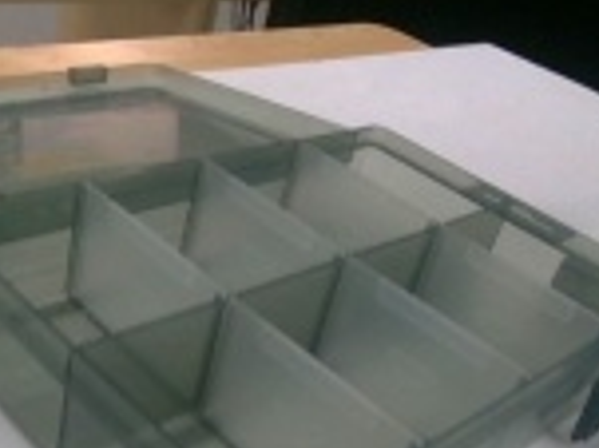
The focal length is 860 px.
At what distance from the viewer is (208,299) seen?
22.5cm

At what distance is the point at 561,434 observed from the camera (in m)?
0.276

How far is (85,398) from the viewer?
0.590 ft

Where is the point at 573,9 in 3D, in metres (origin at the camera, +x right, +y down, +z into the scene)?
(0.360, -0.282, 1.240)

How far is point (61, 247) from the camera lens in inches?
10.12

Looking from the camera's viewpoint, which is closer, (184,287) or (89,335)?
(184,287)

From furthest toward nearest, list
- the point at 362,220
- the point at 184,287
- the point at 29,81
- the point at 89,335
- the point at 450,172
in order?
the point at 29,81, the point at 450,172, the point at 362,220, the point at 89,335, the point at 184,287

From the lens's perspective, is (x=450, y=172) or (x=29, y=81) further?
(x=29, y=81)

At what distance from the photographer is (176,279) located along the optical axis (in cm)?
23.3

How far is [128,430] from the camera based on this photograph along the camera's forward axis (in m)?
0.172

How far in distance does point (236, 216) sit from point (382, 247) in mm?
48

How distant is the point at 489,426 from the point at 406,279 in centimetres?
8.6

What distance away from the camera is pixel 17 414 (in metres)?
0.211

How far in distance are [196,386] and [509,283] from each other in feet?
0.352

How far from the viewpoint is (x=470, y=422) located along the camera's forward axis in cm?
20.2

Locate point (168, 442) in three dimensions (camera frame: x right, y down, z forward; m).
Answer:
(-0.026, 0.043, 0.167)

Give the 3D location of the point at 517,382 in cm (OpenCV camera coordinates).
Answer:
(5.4, 4.0, 22.0)

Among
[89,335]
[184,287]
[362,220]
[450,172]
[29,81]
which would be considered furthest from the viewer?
[29,81]

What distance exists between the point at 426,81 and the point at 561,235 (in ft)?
0.933

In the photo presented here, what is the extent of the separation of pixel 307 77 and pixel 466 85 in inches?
4.65

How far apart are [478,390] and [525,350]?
0.152 feet

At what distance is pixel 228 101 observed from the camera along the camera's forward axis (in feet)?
1.370
